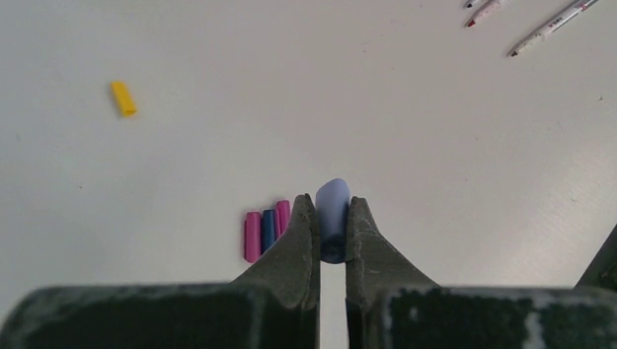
How far away does the pale blue pen cap at <333, 202> sit from the point where this was shot? 0.131 m
For this image, determine the depth of the spot at pixel <277, 237>. 0.346 m
Guess how far the yellow cap at <122, 98> is from the lens. 0.374 m
Taking 0.8 m as the threshold, is the spot at pixel <0, 62> beyond it from the camera? no
